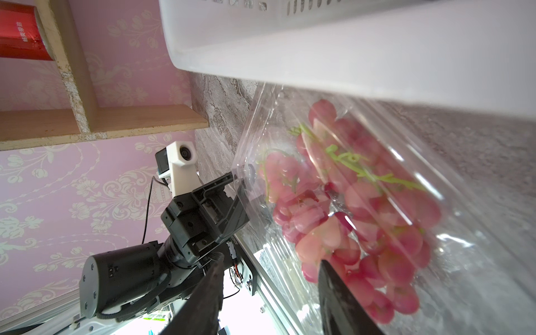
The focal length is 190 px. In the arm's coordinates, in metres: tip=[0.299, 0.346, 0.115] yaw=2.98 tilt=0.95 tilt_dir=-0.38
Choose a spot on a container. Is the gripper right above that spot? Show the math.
Container: at (455, 258)
Where the gripper would land: (372, 209)
Error right in the picture ≈ 0.051 m
Error up in the picture ≈ -0.009 m
Picture right, in the arm's axes = (cos(yaw), sin(yaw)) = (cos(2.98), sin(2.98)) = (-0.987, 0.161)
Picture up, in the arm's axes = (-sin(yaw), cos(yaw)) = (-0.161, -0.987)
Move = error right × picture right + error up × picture up = 0.051 × (-0.987, 0.161) + (-0.009) × (-0.161, -0.987) = (-0.049, 0.017) m
New position = tip + move = (0.299, 0.346) + (-0.049, 0.017) = (0.250, 0.363) m
Distance to move = √((-0.049)² + 0.017²) = 0.052 m
Lined up (within 0.02 m)? 0.052 ≥ 0.02, so no
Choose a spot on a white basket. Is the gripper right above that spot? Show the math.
White basket: at (408, 60)
Where the gripper would land: (372, 209)
Error right in the picture ≈ 0.047 m
Error up in the picture ≈ 0.082 m
Picture right, in the arm's axes = (cos(yaw), sin(yaw)) = (cos(2.98), sin(2.98)) = (-0.987, 0.161)
Picture up, in the arm's axes = (-sin(yaw), cos(yaw)) = (-0.161, -0.987)
Move = error right × picture right + error up × picture up = 0.047 × (-0.987, 0.161) + 0.082 × (-0.161, -0.987) = (-0.060, -0.073) m
New position = tip + move = (0.299, 0.346) + (-0.060, -0.073) = (0.239, 0.273) m
Distance to move = √((-0.060)² + (-0.073)²) = 0.094 m
Lined up (within 0.02 m)? 0.094 ≥ 0.02, so no
